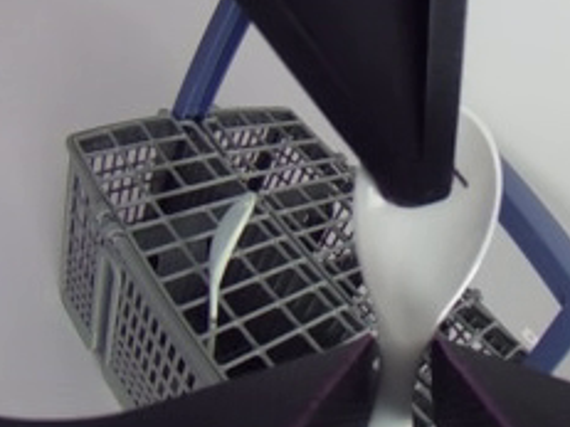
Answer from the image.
**Question:** If I'm looking through this camera, how far away is the surface at (67, 67)? Tell me briefly.
**Answer:** I'd estimate 50.6 centimetres.

**Question:** Is the distance from the camera to the surface at (403, 50) smaller than the distance from the camera to the surface at (509, 87)? Yes or no?
**Answer:** yes

**Question:** Which one is closer to the lens, the surface at (193, 11) or the surface at (433, 23), in this image? Tell me briefly.
**Answer:** Closer: the surface at (433, 23)

**Question:** closest to cam between the surface at (267, 70) and the surface at (43, 215)? Tell me briefly.
**Answer:** That's the surface at (43, 215).

**Question:** Can you measure the surface at (67, 67) to the surface at (509, 87)? Tell me briefly.
**Answer:** About 55.3 centimetres apart.

